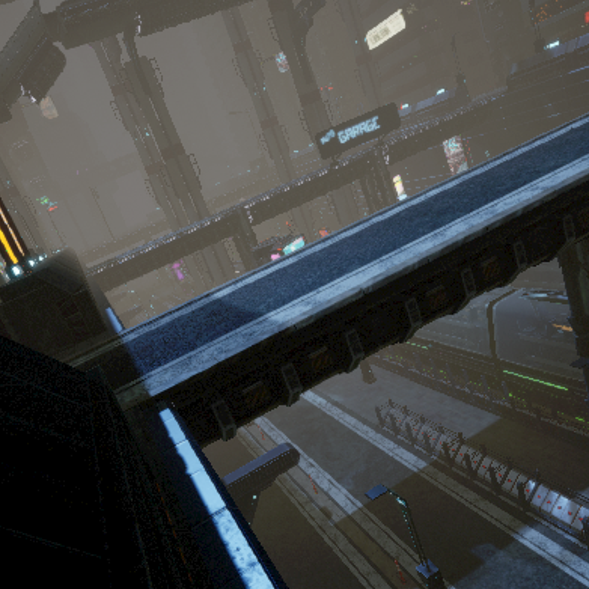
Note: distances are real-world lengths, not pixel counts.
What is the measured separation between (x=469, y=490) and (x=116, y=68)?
5333 centimetres

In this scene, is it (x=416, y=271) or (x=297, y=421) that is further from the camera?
(x=297, y=421)

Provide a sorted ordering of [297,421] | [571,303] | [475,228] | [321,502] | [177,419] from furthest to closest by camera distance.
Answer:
[297,421], [321,502], [571,303], [475,228], [177,419]

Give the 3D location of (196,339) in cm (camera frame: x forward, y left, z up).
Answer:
(818, 173, -80)

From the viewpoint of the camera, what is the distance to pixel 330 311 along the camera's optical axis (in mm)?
7387

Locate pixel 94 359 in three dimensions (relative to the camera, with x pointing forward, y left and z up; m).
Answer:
(9.41, 4.15, -1.34)

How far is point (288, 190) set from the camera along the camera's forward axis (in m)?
40.1

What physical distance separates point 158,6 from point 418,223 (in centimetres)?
3880

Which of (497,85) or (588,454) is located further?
(497,85)

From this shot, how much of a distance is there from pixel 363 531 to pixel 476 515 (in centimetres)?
420

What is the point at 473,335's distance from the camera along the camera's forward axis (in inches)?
1133

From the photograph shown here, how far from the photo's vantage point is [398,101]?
75418 millimetres

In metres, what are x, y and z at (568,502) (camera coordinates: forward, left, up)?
(16.88, -8.93, -6.95)

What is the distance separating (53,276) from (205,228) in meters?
26.8

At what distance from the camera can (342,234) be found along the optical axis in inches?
486

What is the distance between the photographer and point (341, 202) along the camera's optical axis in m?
53.9

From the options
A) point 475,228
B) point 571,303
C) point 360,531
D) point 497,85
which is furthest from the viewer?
point 497,85

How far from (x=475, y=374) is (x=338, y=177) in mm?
22109

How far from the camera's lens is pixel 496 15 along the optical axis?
5704cm

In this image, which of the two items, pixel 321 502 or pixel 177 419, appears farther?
pixel 321 502

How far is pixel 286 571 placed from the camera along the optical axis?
1821cm

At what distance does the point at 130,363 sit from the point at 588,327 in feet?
46.1

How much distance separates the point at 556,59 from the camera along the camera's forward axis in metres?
42.5
